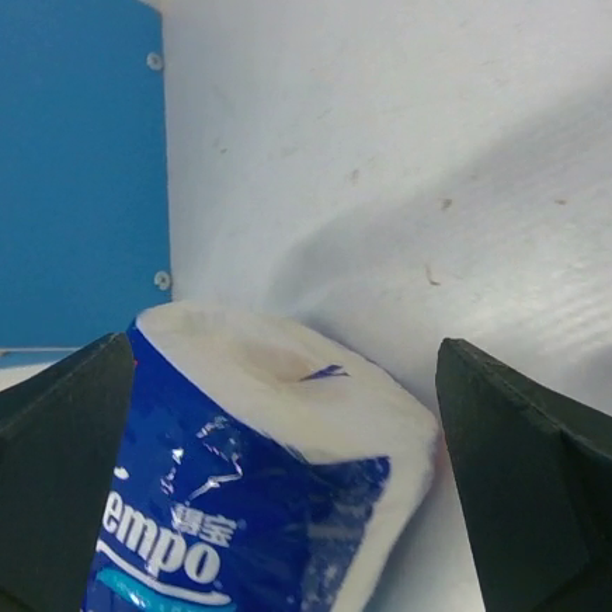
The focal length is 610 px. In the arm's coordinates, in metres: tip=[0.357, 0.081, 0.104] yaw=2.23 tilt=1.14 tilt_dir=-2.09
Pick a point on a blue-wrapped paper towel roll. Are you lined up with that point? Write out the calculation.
Blue-wrapped paper towel roll: at (273, 472)
Where the gripper would land if lowered straight down: (459, 349)
Gap right in the picture ~ -0.014 m
Gap up in the picture ~ -0.033 m
Picture right, in the arm's axes = (cos(yaw), sin(yaw)) = (cos(2.23), sin(2.23)) = (-0.612, 0.790)
Picture up, in the arm's axes = (-sin(yaw), cos(yaw)) = (-0.790, -0.612)
Move = gap right * picture right + gap up * picture up = -0.014 * (-0.612, 0.790) + (-0.033) * (-0.790, -0.612) = (0.035, 0.009) m
Target = tip + move = (0.357, 0.081) + (0.035, 0.009) = (0.392, 0.090) m
Length of the move = sqrt(0.035**2 + 0.009**2) = 0.036 m
Lined up (within 0.02 m)? 0.036 >= 0.02, so no
